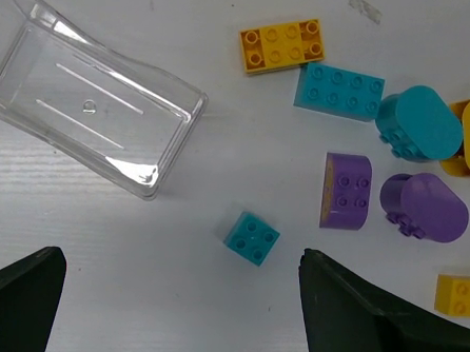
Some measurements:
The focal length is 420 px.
With respect to the gripper, is the yellow brick seen at (x=281, y=44) located on the left or on the right?

right

what is distance of the small teal brick seen at (x=252, y=236) to the camera

~32.3 centimeters

Should the TCP slide left or right to align with the small teal brick seen at (x=252, y=236)?

right

How much does the wrist need to advance for the fingertips to be even with the yellow brick seen at (x=281, y=44)?

~21.7 centimeters

